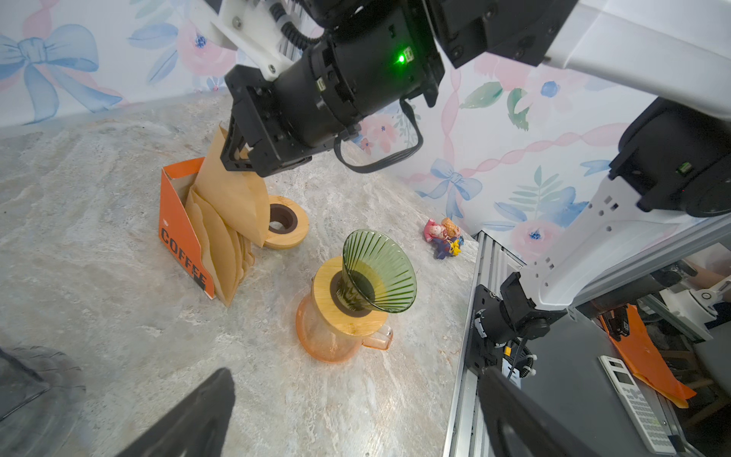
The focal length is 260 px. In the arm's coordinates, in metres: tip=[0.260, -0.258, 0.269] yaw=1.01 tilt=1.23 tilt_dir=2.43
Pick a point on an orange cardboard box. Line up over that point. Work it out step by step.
Orange cardboard box: pixel (178, 229)
Where the gripper would land: (261, 448)
Offset right in the image: about -0.149 m
Offset up in the image: about 0.186 m
Image right, in the arm's axes = (cos(yaw), sin(yaw)) = (cos(1.01), sin(1.01)) = (0.532, 0.847)
Image up, in the arm's axes = (-sin(yaw), cos(yaw)) = (-0.847, 0.532)
Move = offset right * image right + offset up * image up = -0.149 * (0.532, 0.847) + 0.186 * (-0.847, 0.532) = (-0.237, -0.027) m
Goal = tip + move = (0.260, -0.258) + (-0.237, -0.027) = (0.023, -0.285) m
Length of the move = sqrt((-0.237)^2 + (-0.027)^2) = 0.239 m
Lined up before the move (within 0.02 m)? 0.239 >= 0.02, so no
